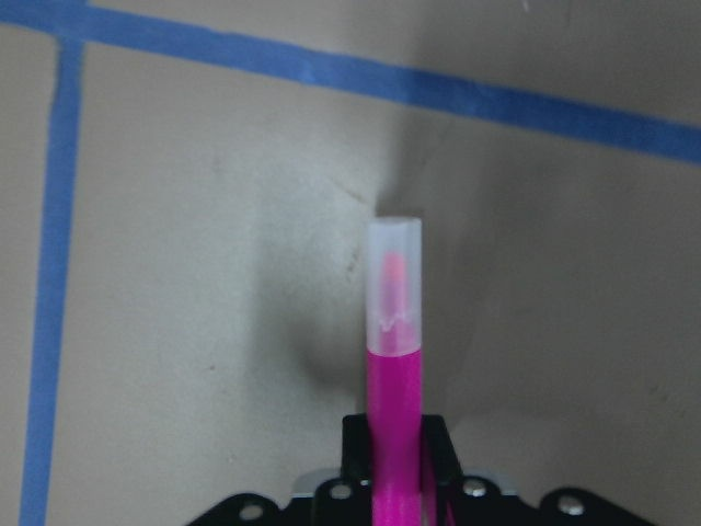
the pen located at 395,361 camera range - 139 mm
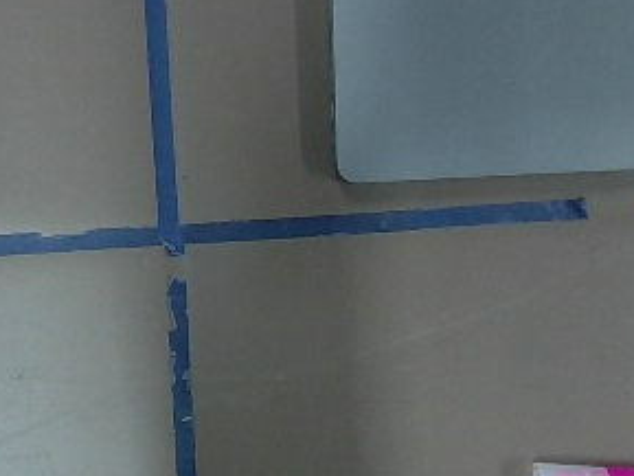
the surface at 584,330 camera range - 536 mm
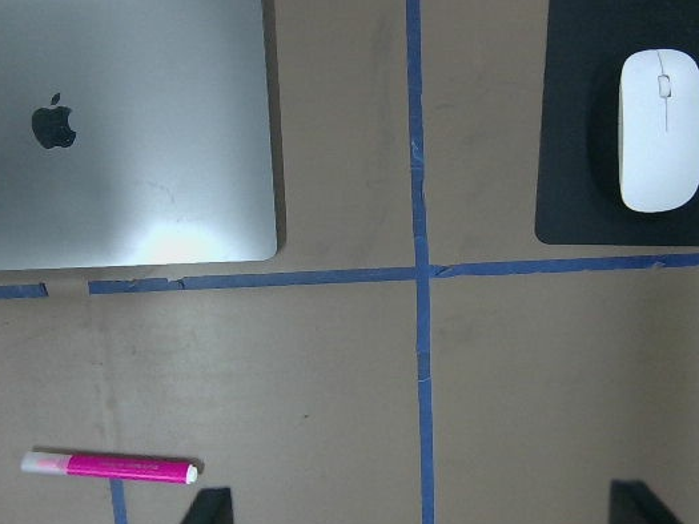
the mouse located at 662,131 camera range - 418 mm
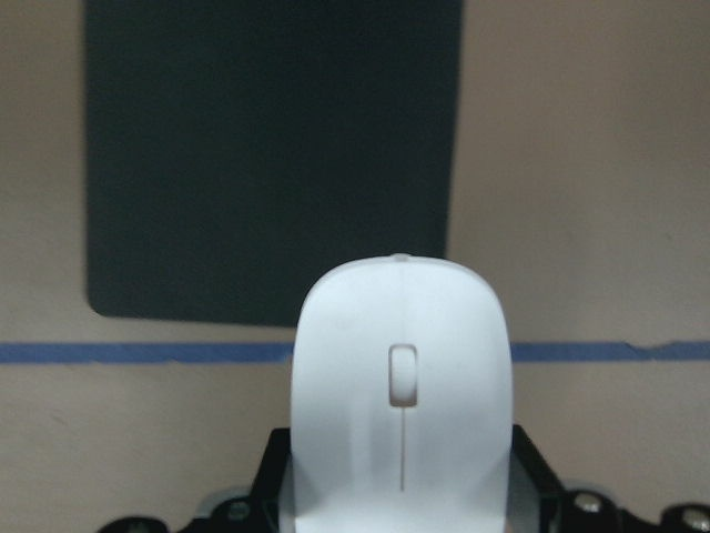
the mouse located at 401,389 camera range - 138 mm
